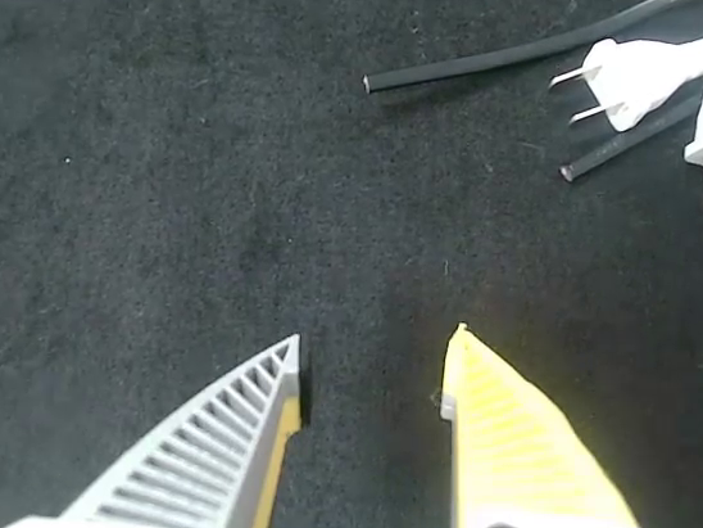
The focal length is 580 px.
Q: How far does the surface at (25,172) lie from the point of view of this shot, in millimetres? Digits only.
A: 180
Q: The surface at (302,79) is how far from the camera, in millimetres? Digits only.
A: 178
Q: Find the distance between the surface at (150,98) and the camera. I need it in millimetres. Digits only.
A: 181
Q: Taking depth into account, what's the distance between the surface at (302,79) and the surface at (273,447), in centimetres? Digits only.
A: 11.4
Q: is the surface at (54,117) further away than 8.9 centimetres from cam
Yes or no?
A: yes
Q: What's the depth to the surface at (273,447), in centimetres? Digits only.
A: 10.9
